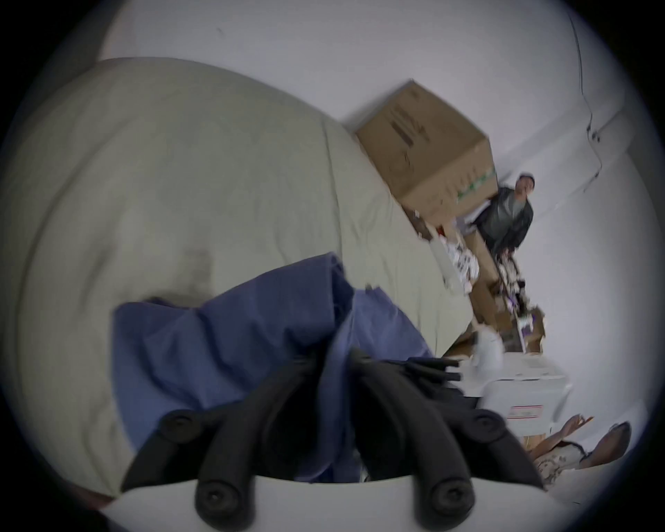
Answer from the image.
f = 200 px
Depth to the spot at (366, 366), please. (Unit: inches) 3 in
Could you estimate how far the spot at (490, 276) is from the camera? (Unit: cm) 132 cm
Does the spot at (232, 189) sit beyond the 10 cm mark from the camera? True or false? True
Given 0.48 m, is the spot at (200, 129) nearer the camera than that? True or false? True
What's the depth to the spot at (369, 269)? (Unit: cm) 40 cm
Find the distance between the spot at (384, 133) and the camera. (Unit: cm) 85 cm
